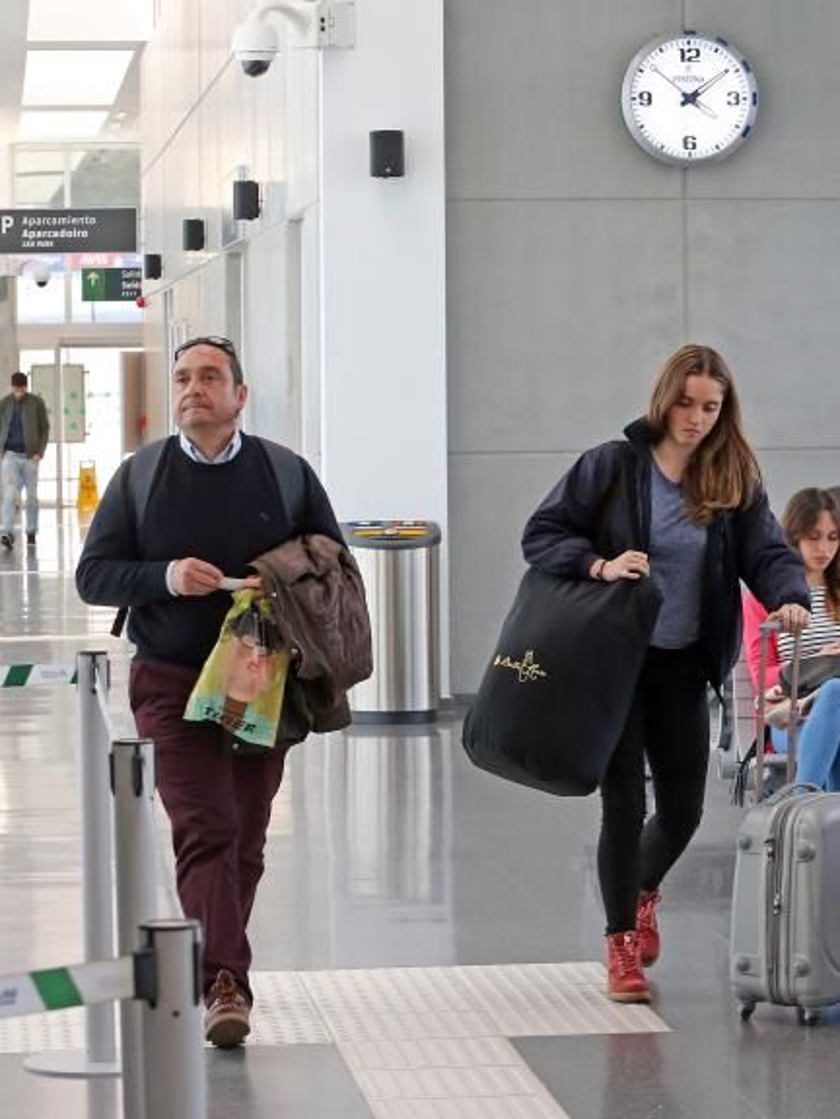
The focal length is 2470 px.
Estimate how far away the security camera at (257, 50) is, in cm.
1350.0
